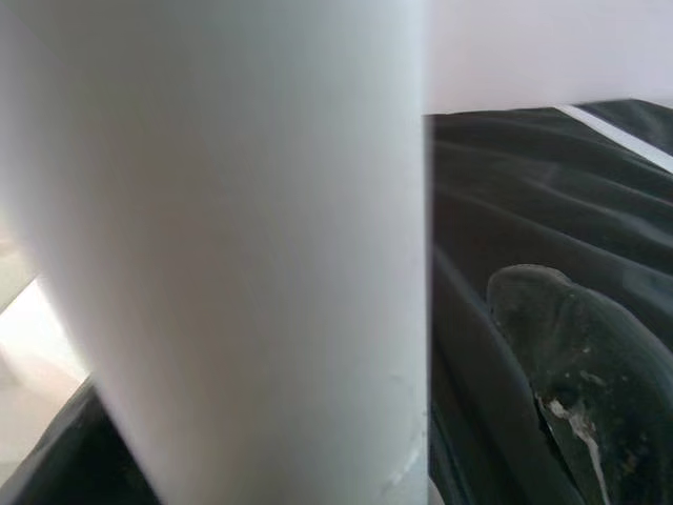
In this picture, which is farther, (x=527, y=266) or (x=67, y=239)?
(x=527, y=266)

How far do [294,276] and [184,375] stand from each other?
0.017m

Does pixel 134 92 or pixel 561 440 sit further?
pixel 561 440

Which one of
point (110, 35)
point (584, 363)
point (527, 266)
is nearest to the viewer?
point (110, 35)

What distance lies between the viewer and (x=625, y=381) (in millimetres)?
59

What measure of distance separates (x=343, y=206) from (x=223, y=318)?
2.2cm

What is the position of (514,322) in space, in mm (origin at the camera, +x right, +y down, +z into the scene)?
(33, 14, 78)

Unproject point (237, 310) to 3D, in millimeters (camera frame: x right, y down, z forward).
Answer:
(-11, 7, 48)

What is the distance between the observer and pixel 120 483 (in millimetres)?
50

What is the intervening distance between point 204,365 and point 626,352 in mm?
58

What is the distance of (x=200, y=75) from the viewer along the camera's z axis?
0.044m

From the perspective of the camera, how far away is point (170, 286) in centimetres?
4.7

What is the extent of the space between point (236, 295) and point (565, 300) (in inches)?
2.27

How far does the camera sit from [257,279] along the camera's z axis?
48mm

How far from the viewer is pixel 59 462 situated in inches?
1.84

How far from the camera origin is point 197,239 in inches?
1.81

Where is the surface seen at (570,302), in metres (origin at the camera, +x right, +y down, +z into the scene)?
(0.040, 0.009, 0.073)

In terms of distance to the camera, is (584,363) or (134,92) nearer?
(134,92)

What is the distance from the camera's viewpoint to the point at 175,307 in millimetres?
47

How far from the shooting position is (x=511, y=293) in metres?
0.083

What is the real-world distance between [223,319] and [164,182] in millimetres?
16

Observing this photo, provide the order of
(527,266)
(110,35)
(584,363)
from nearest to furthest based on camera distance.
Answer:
(110,35)
(584,363)
(527,266)
